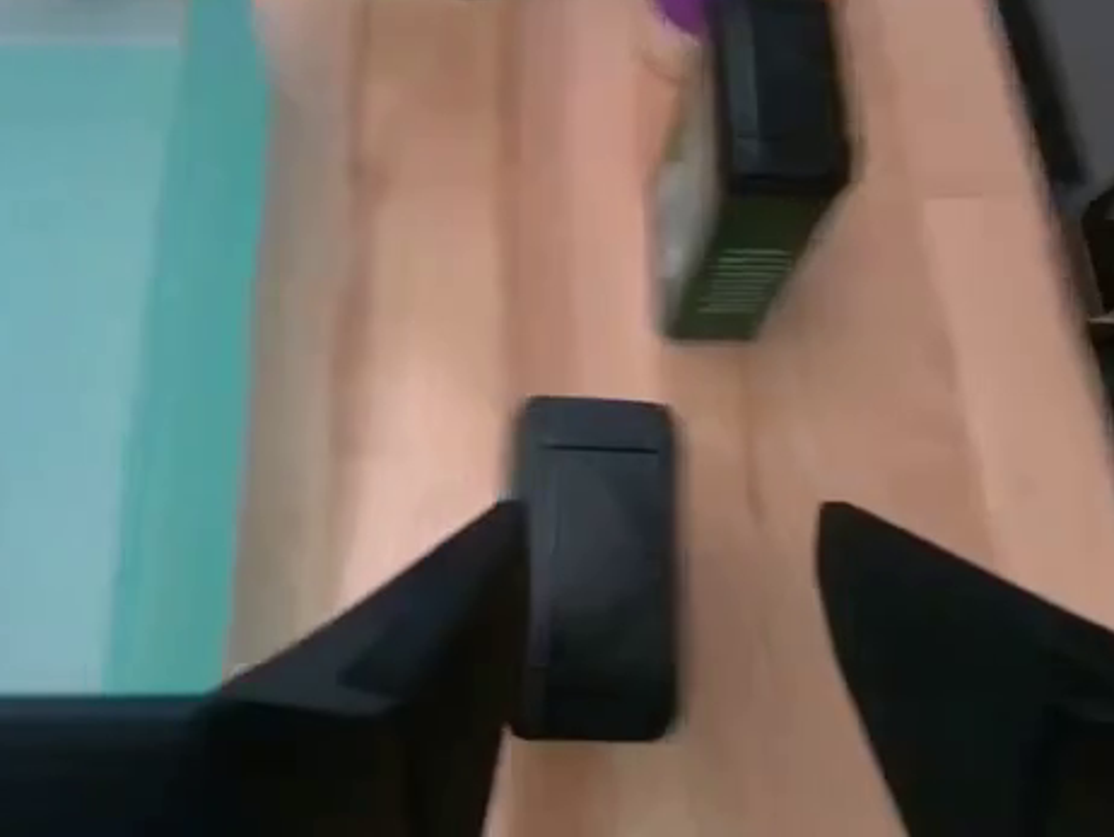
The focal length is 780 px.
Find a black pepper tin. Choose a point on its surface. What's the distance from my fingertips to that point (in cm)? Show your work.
Where the fingertips would meet: pixel (667, 547), depth ≈ 11.0 cm
Black pepper tin: pixel (594, 560), depth ≈ 13.0 cm
Ahead = object depth - fingertip depth = 13.0 - 11.0 = 2.0 cm
Right of the fingertips ≈ -1.0 cm
Down from the fingertips ≈ 0.6 cm
Distance = √(ahead² + right² + down²) = √(2.0² + (-1.0)² + 0.6²) = 2.3 cm
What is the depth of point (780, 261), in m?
0.189
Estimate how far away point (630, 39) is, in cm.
27.2
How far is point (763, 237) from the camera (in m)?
0.179
